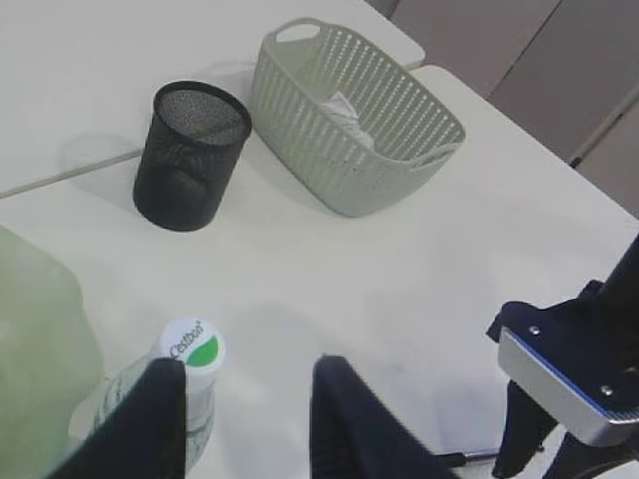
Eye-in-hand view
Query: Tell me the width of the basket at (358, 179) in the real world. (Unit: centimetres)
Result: 21.7 centimetres.
